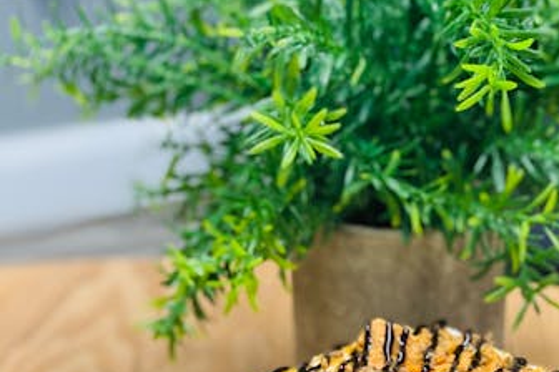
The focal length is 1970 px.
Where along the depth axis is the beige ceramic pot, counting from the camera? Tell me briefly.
Looks like 767 mm.
